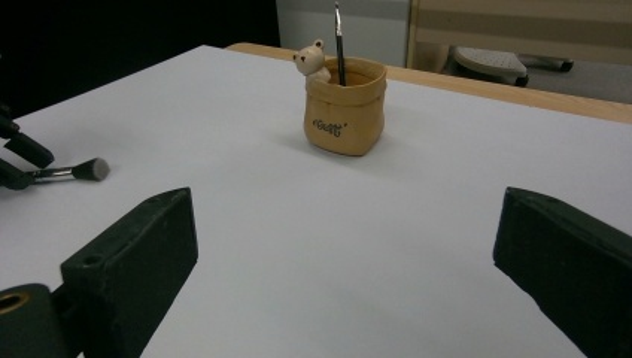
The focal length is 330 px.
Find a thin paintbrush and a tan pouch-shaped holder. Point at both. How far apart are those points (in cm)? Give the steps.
Thin paintbrush: at (339, 26), depth ~ 33.6 cm
Tan pouch-shaped holder: at (343, 124), depth ~ 30.6 cm
Gap across the image ~ 10.8 cm
Depth gap = 33.6 - 30.6 = 3.0 cm
Total distance = sqrt(gap across the image**2 + depth gap**2) = sqrt(10.8**2 + 3.0**2) = 11.2 cm
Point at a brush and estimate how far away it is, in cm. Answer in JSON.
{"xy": [91, 170], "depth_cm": 32.5}
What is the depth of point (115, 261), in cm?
5.8
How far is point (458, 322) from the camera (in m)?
0.193
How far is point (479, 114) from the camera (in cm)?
37.5
